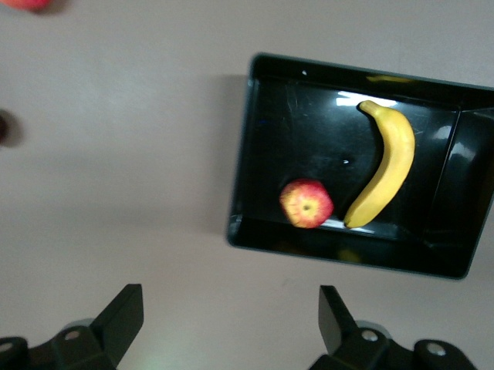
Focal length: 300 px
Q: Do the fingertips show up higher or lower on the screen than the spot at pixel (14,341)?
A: higher
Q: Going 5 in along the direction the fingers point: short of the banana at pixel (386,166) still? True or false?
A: true
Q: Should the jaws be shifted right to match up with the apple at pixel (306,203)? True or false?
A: true
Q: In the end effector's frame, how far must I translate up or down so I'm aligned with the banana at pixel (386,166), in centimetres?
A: up 7.1 cm
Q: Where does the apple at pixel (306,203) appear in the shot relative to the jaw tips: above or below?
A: above
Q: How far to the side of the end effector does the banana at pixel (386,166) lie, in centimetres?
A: right 20.4 cm
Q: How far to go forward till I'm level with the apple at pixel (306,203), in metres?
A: about 0.244 m
